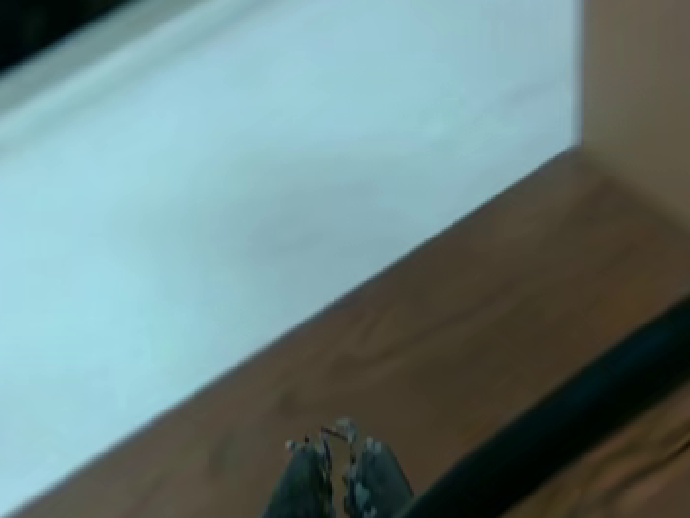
Operator: Is it the case that the surface at (329, 511) is closer to the camera than the surface at (151, 286)?
Robot: yep
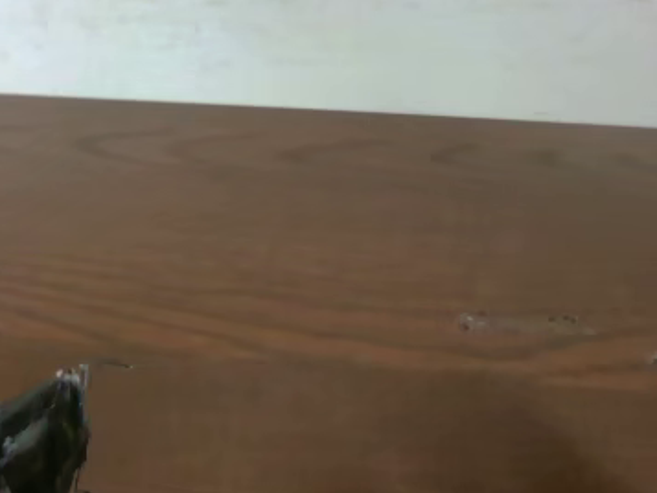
Operator: Is it the case that the surface at (254, 61) is closer to the camera than the surface at (275, 311)?
Robot: nope
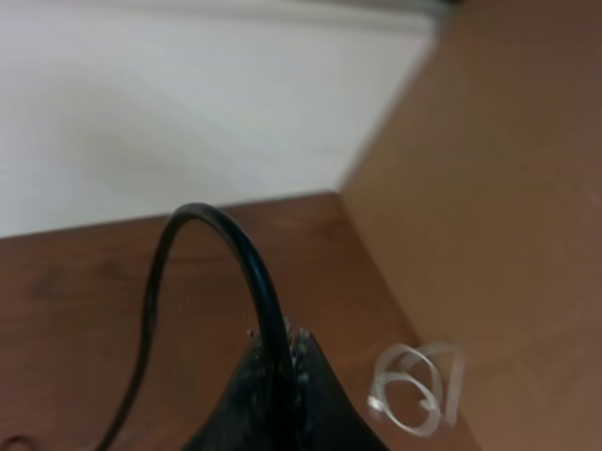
Operator: Is it the case that the surface at (403, 137) is closer to the camera than the surface at (163, 129)?
Robot: nope
